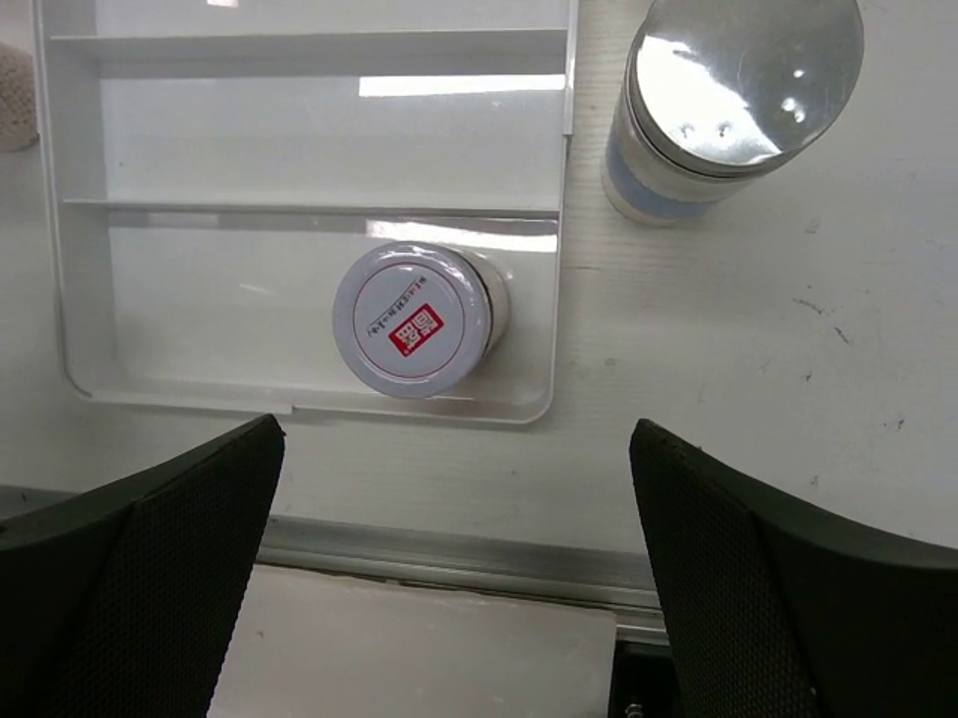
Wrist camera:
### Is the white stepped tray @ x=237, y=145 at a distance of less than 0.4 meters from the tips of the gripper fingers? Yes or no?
yes

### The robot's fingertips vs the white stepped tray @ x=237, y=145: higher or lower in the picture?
lower

